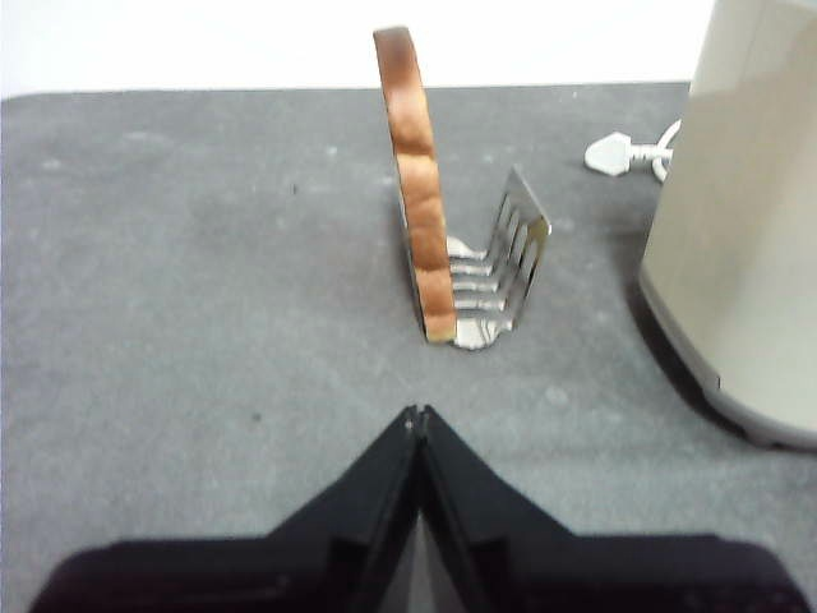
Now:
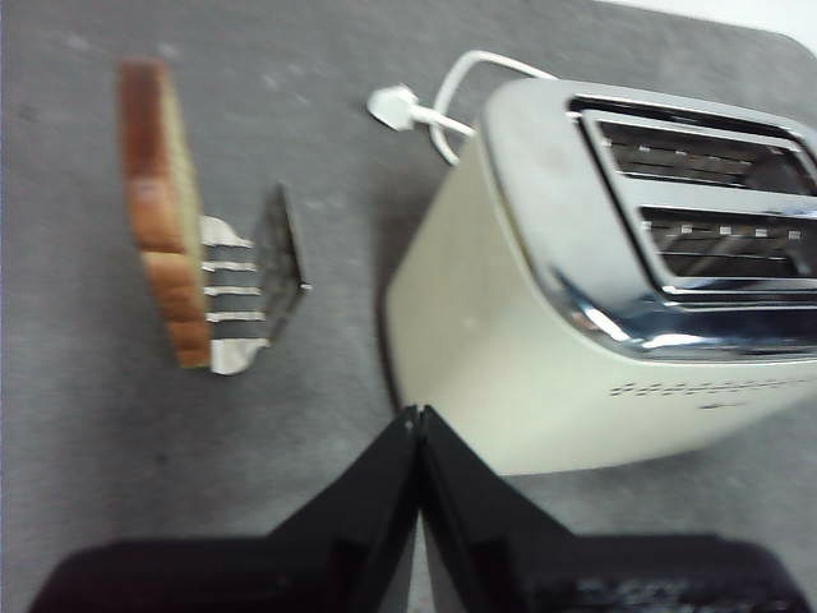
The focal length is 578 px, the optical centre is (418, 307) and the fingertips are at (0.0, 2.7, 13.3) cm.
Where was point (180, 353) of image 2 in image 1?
[427, 320]
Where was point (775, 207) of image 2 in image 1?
out of view
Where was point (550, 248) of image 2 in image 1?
out of view
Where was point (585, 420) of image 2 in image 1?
out of view
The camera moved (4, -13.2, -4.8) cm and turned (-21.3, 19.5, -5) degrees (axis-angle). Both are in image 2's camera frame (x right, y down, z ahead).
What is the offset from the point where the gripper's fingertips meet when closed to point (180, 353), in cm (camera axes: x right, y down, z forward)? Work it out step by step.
Same point in image 1: (427, 320)
Lens distortion: small
Without the rotation = (427, 320) rotated by (21.3, -19.5, 5) degrees = (224, 80)
Disparity in y = 80 − 353 = -273 px
Pixels from centre = 80 − 307 = -227 px
Depth = (focal length × move down − pixels from centre × move ahead) ÷ disparity = (578 × (-13.2) − (-227) × (-4.8)) ÷ (-273) = (-7629.6 − 1089.6) ÷ (-273) = -8719.2 ÷ (-273) = 31.9 cm
Right of the camera = (x − centre x) × depth ÷ focal length = (180 − 418) × 31.9 ÷ 578 = -13.1 cm
Down from the camera = (y − centre y) × depth ÷ focal length = (353 − 307) × 31.9 ÷ 578 = 2.5 cm
From the fingertips = (right, down, depth) − fingertips = (-13.1, 2.5, 31.9) − (0.0, 2.7, 13.3) = (-13.1, -0.2, 18.6) cm
Would the fingertips close on that exact spot? no
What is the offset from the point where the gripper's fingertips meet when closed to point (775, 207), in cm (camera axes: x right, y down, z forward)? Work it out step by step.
Same point in image 1: out of view, so can't triangulate
Depth ≈ 28.3 cm
Right of the camera = (x − centre x) × depth ÷ focal length = (775 − 418) × 28.3 ÷ 578 = 17.5 cm
Down from the camera = (y − centre y) × depth ÷ focal length = (207 − 307) × 28.3 ÷ 578 = -4.9 cm
From the fingertips = (right, down, depth) − fingertips = (17.5, -4.9, 28.3) − (0.0, 2.7, 13.3) = (17.5, -7.6, 15.0) cm
Would the fingertips close on that exact spot? no
